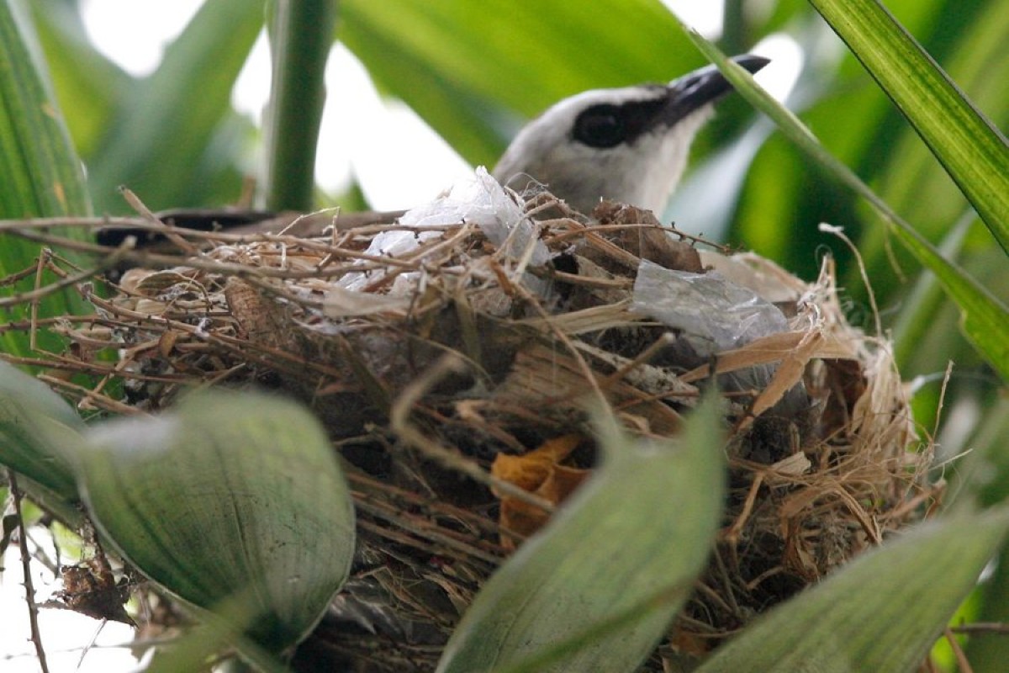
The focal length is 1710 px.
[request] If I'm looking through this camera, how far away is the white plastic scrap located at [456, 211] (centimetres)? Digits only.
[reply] 27.8
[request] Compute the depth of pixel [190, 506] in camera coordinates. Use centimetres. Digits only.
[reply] 23.2
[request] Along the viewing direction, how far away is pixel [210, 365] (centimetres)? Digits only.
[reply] 26.6
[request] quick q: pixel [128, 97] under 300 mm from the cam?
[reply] no
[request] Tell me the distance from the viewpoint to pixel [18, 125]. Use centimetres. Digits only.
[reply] 30.7
